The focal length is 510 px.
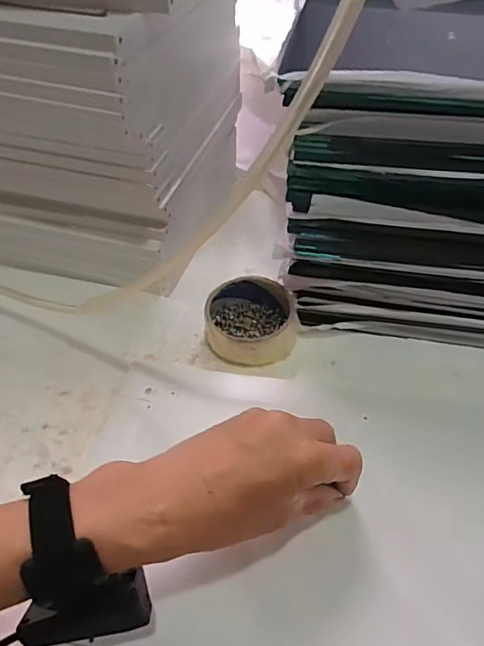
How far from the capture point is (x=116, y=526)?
257 mm

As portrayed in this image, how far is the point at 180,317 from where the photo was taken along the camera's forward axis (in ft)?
1.705

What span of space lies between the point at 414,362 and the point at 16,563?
0.369 metres

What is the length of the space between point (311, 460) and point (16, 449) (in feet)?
0.865

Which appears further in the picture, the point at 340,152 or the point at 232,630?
the point at 340,152

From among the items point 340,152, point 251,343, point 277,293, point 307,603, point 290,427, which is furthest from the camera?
point 277,293

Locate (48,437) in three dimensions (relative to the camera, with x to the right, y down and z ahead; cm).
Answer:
(-16.3, 9.7, 42.4)

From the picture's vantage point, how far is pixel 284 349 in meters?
0.471

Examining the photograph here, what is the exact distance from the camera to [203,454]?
29.1cm

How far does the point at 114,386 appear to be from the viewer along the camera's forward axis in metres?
0.458

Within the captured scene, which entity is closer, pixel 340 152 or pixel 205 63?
pixel 340 152

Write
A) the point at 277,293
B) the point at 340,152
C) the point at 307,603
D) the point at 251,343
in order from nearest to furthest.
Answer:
the point at 307,603 < the point at 340,152 < the point at 251,343 < the point at 277,293

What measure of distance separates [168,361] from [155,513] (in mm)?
220

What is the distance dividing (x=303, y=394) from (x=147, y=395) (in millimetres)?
137

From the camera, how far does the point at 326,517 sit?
35.5 cm

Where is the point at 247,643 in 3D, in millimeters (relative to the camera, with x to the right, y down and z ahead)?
(4, 212, 315)

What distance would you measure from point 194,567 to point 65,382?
0.219 m

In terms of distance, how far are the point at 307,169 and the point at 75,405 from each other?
0.278 m

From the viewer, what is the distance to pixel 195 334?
50.0cm

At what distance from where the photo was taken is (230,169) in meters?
0.703

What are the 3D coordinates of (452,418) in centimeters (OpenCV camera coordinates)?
(18.0, 8.2, 42.1)

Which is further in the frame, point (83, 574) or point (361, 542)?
point (361, 542)

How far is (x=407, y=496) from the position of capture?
368 millimetres
